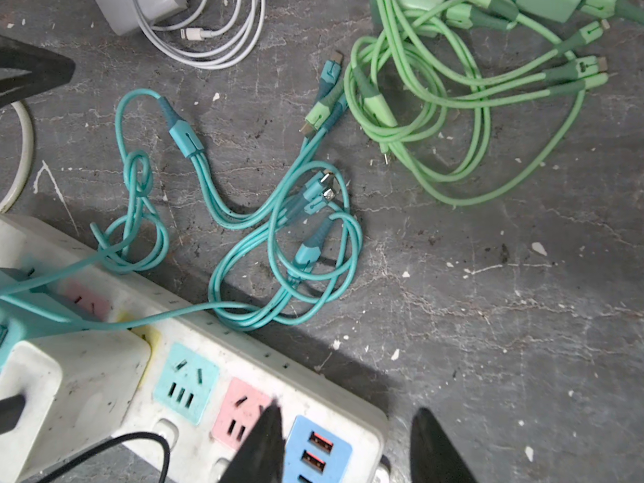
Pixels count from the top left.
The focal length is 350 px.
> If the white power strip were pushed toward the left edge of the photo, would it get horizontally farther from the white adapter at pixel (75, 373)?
no
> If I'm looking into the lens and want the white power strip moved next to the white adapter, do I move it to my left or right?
right
